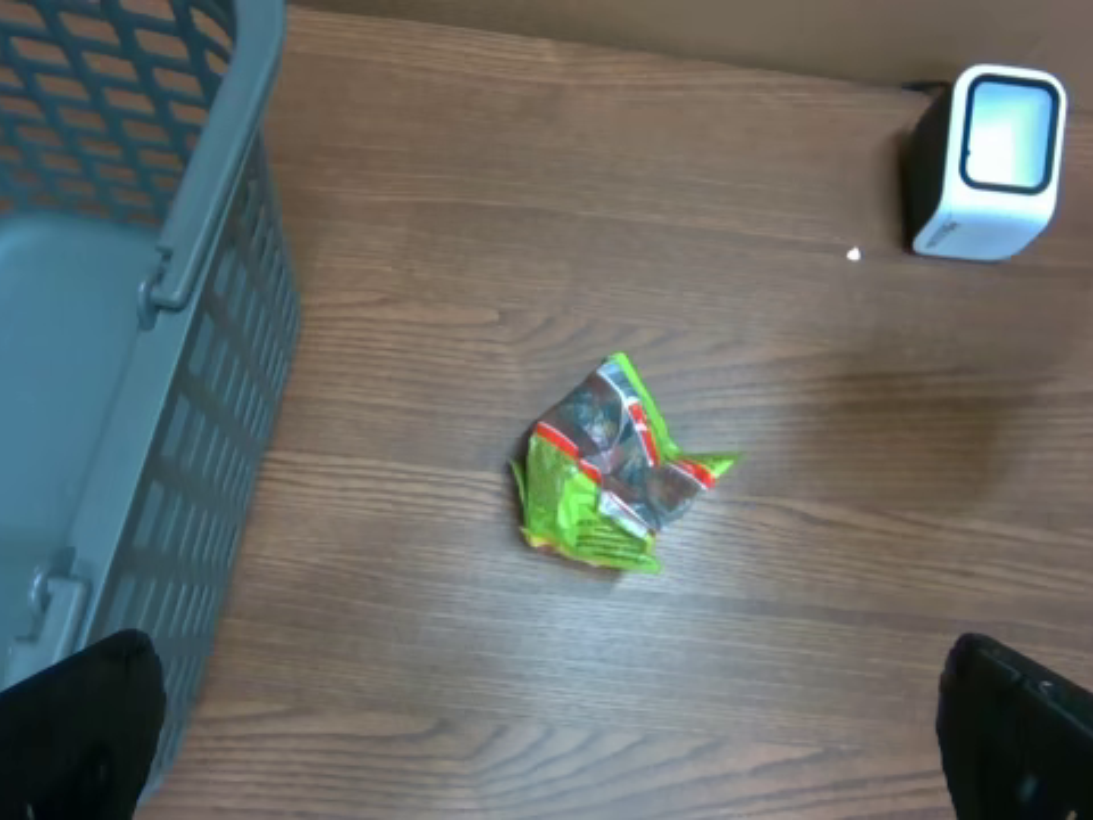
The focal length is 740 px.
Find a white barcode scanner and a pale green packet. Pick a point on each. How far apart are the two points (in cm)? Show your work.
White barcode scanner: at (984, 149), depth: about 54.5 cm
Pale green packet: at (611, 479), depth: about 48.4 cm
Offset across the image: about 37.1 cm
Depth offset = 54.5 - 48.4 = 6.1 cm
Total distance = sqrt(offset across the image^2 + depth offset^2) = sqrt(37.1^2 + 6.1^2) = 37.6 cm
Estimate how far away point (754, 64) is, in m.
0.638
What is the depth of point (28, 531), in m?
0.480
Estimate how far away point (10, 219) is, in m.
0.525
